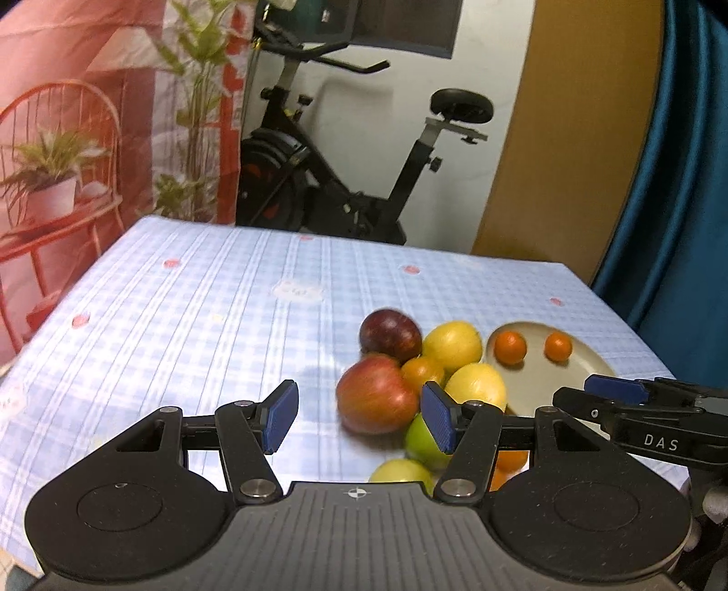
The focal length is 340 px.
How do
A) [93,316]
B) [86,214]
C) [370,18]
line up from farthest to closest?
[370,18], [86,214], [93,316]

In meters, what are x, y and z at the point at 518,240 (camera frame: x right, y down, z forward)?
(0.376, -0.159, 0.735)

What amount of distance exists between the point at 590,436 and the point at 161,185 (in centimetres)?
110.5

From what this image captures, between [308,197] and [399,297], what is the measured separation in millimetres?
942

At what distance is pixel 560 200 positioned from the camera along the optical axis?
0.648 meters

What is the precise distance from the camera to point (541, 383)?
1.122ft

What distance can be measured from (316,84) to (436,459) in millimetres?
1532

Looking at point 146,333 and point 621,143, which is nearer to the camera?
point 146,333

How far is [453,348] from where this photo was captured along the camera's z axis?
307 millimetres

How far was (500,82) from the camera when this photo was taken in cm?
103.3

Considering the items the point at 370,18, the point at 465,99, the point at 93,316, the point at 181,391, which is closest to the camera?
the point at 181,391

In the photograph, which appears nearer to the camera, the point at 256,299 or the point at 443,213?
the point at 256,299

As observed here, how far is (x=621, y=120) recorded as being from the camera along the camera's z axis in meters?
0.493

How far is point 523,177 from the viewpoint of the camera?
65.9 centimetres

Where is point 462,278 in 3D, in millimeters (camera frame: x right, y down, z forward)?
(165, -47, 530)

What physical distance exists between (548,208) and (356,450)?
0.686m

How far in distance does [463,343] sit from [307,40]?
1.653m

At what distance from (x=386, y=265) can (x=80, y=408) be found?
0.447m

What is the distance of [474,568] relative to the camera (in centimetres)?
4.0

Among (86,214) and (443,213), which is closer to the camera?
(86,214)

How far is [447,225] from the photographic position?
55.64 inches

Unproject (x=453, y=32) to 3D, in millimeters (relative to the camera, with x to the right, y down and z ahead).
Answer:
(383, -1125, 1014)

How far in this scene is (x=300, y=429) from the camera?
0.262m
